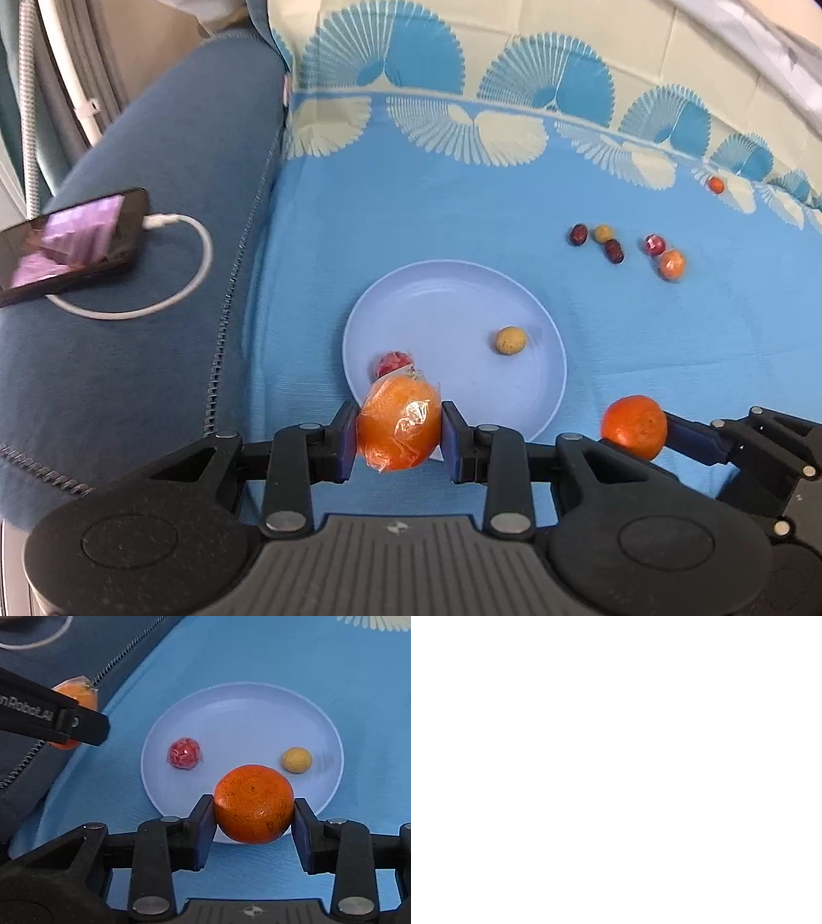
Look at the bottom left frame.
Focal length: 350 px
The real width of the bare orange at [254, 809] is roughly 31 mm.
